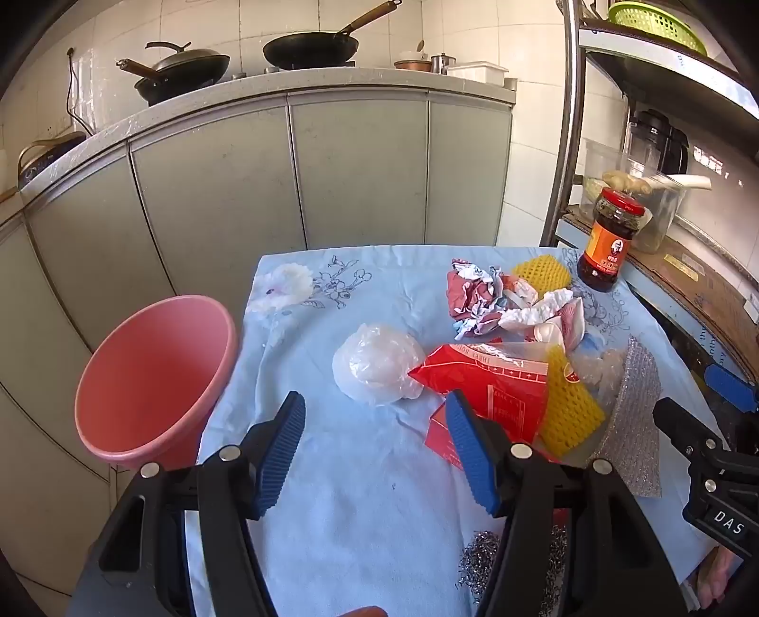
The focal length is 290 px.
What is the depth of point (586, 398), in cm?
17.9
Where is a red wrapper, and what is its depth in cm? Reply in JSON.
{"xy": [507, 390], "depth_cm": 14.9}
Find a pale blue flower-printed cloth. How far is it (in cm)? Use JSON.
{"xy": [373, 519], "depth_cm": 14.9}
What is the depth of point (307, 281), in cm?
32.1
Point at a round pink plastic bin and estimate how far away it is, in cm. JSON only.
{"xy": [151, 384], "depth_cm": 31.4}
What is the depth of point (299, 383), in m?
0.229
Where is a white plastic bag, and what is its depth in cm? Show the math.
Pixel: (373, 363)
Endpoints: (332, 362), (414, 367)
Apparent span = sqrt((414 - 332)**2 + (367 - 362)**2) = 82 px
Real span ~ 5.7 cm
Depth = focal length * real span / apparent span = 290 * 5.7 / 82 = 20.2 cm
